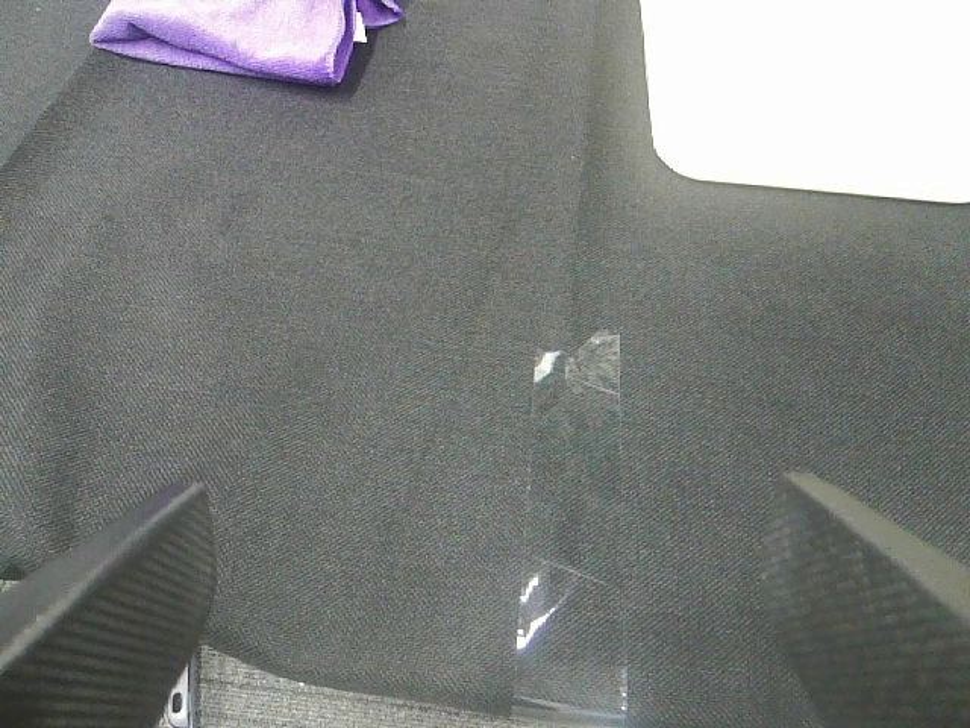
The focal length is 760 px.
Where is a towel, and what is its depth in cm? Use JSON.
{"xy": [267, 38], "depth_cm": 49.6}
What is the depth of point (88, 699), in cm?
8.5
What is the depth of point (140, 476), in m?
0.344
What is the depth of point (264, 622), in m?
0.314
